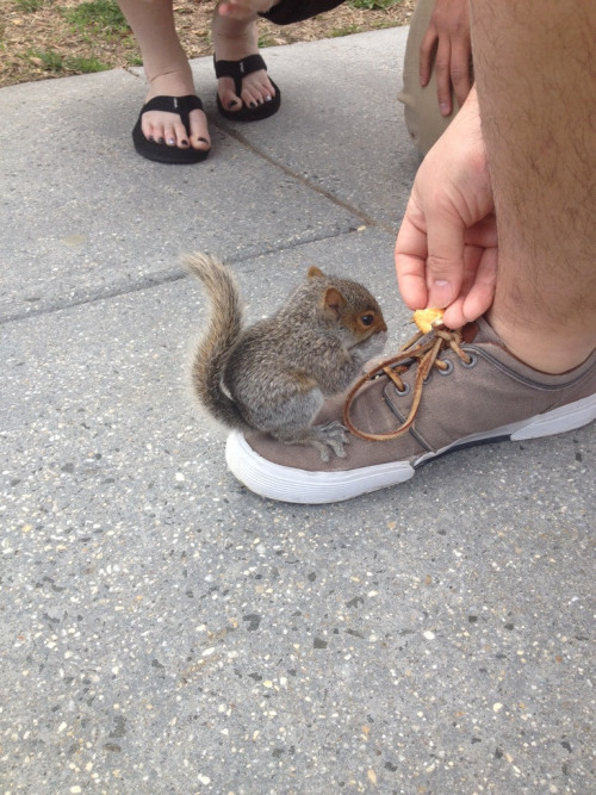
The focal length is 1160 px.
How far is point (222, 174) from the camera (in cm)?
137.6
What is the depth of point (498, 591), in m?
0.835
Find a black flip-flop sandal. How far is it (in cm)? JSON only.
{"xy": [163, 148], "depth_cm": 138.4}
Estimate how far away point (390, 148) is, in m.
1.450
